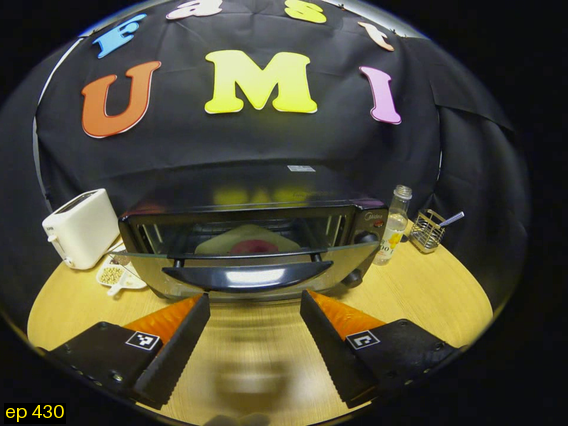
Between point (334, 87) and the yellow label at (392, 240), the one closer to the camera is the yellow label at (392, 240).
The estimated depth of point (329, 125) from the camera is 49.1 centimeters.
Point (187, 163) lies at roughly 43.4 centimeters from the camera.
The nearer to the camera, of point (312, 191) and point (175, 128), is point (312, 191).
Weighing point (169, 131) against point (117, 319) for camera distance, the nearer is point (117, 319).
